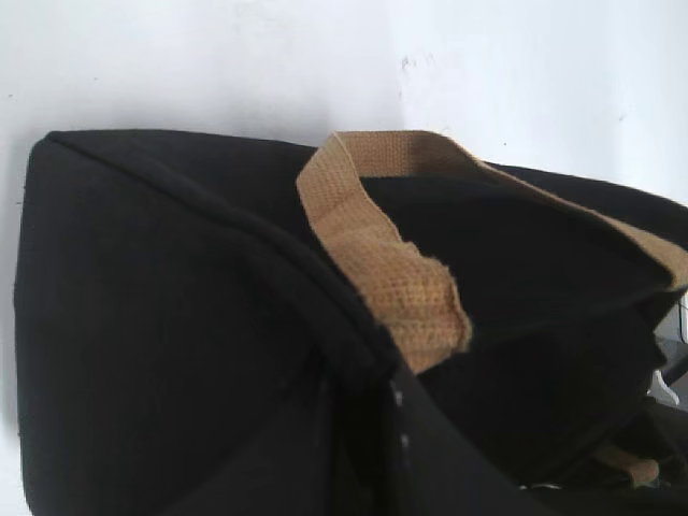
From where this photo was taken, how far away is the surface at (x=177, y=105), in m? It's roughly 0.276 m from the lens.
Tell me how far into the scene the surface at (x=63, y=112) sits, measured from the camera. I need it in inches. Roughly 9.9 in.
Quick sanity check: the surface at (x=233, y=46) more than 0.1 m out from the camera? yes
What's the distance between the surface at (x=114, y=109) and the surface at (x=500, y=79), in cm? Roughly 26.5 cm.
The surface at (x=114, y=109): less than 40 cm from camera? yes
